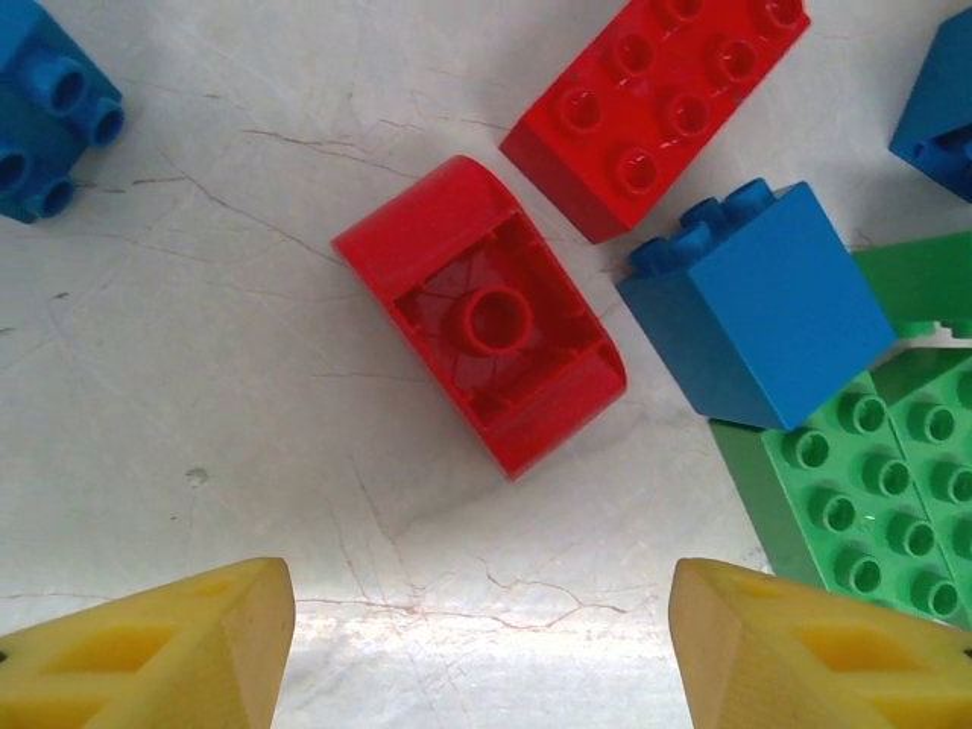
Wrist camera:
Q: Does the straight-line distance between the gripper's fingertips and the small blue brick seen at [754, 304] exceed 6 inches? (yes/no)
A: No.
Q: Relative to the small blue brick seen at [754, 304], where is the red lego seen at [453, 258] along the camera's left/right, up/down and forward/back axes?
A: 2.3 inches to the left / 0.3 inches up / 0.0 inches back.
